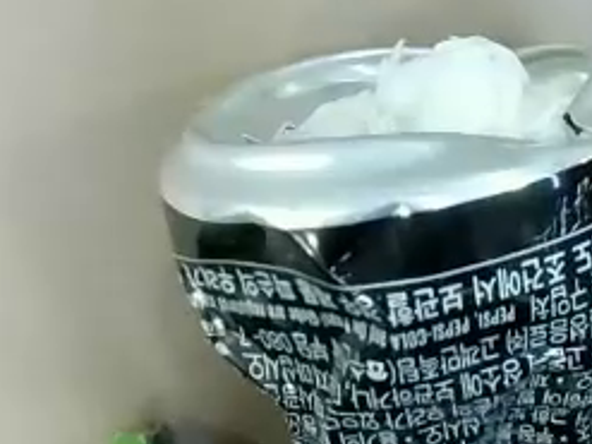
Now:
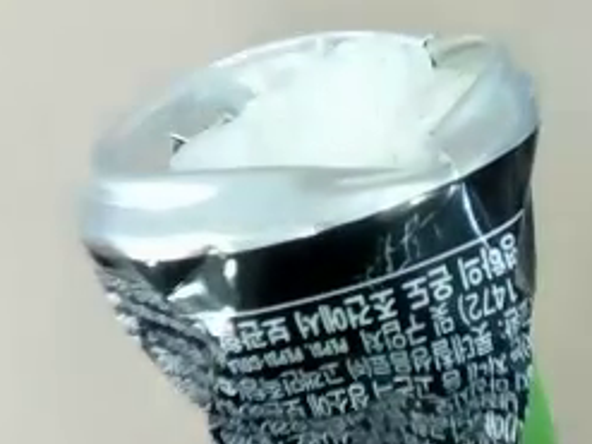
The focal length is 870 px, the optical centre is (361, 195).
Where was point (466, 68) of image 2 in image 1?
moved
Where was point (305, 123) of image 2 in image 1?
moved
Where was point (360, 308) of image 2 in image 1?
moved
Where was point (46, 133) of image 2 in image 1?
out of view
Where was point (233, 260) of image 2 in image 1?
moved
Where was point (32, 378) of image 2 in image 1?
out of view
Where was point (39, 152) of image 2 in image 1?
out of view
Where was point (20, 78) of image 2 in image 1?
out of view
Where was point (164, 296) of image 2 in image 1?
on the gripper
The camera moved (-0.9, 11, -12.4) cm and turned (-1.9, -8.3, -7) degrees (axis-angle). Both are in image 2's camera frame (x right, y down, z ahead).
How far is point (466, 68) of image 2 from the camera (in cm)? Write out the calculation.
In image 1: it moved, so can't triangulate
Estimated depth ~ 9.9 cm
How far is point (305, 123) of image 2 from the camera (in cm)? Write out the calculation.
In image 1: it moved, so can't triangulate
Estimated depth ~ 9.7 cm
